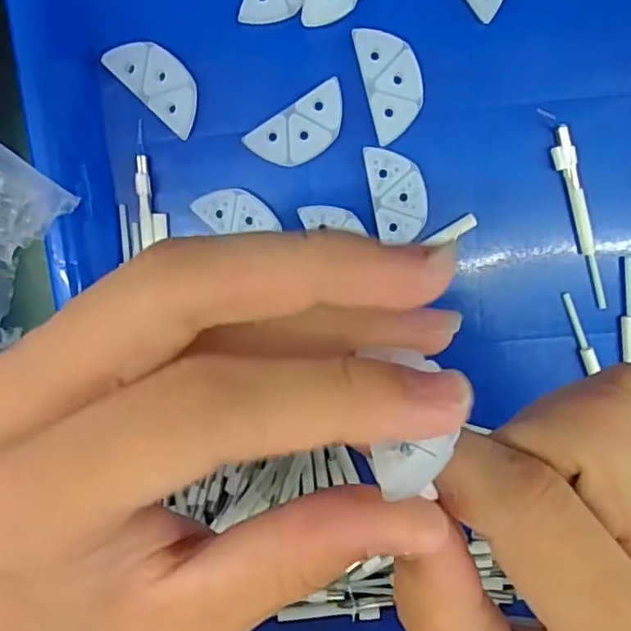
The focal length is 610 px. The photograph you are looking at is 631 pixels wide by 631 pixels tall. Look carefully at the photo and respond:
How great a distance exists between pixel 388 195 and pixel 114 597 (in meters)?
0.158

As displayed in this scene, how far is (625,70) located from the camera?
0.224 meters

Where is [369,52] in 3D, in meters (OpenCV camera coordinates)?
(0.019, -0.094, 0.218)

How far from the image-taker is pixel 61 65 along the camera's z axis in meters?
0.216

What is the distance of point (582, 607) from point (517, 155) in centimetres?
16.7

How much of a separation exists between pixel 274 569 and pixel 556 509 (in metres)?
0.058

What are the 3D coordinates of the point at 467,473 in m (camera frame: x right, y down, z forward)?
(0.032, 0.033, 0.128)

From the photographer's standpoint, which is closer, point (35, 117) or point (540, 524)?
point (540, 524)

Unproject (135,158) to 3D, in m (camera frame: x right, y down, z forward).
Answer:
(-0.068, -0.059, 0.231)

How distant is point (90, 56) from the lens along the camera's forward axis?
0.222 meters

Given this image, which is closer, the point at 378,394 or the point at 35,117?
the point at 378,394

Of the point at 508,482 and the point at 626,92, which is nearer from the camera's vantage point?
the point at 508,482

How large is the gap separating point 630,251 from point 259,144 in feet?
0.477

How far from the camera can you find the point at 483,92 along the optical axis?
23.1 centimetres

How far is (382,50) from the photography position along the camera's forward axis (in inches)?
8.56

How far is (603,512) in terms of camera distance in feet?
0.426

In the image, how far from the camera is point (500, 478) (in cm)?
12.5

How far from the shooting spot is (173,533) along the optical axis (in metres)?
0.138

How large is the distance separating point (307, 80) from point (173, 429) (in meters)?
0.164

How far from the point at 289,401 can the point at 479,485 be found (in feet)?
0.156

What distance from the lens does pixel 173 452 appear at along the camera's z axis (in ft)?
0.344

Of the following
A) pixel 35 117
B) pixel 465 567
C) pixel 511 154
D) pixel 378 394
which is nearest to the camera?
pixel 378 394

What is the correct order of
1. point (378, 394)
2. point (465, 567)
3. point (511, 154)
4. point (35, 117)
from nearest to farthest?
point (378, 394) → point (465, 567) → point (35, 117) → point (511, 154)
